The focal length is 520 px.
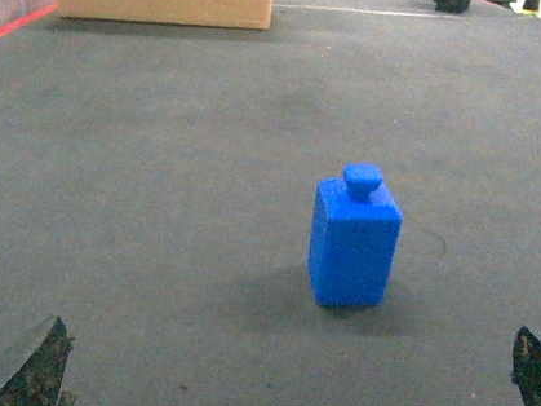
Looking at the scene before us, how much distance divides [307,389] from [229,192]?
0.754 ft

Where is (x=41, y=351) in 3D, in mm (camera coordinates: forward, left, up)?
(87, 39, -26)

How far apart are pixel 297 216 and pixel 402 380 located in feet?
0.597

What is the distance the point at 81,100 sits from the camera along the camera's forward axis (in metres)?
0.679

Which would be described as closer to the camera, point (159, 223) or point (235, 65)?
point (159, 223)

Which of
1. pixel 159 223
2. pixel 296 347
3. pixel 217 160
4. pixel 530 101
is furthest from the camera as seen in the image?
pixel 530 101

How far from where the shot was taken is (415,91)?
2.662 feet

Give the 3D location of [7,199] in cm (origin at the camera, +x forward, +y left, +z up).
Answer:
(43.8, 22.6, 0.3)

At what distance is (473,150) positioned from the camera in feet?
1.983

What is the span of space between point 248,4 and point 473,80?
491 mm

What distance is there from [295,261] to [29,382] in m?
0.309

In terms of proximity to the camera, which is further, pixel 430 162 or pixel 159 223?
pixel 430 162

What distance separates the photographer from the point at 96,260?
37.1cm

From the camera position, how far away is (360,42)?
1106 mm

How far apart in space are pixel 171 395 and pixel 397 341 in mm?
140

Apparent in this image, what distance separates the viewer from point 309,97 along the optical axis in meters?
0.742

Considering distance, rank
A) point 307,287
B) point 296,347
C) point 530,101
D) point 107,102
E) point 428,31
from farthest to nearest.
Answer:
point 428,31 > point 530,101 > point 107,102 > point 307,287 > point 296,347

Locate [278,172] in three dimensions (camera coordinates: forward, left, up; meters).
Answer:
(0.520, -0.007, 0.030)

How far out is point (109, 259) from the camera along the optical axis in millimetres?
374

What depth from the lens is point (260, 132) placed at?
61.2 centimetres

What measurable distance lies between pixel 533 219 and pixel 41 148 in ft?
1.576

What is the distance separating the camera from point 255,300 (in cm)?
34.4

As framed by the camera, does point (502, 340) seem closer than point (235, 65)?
Yes
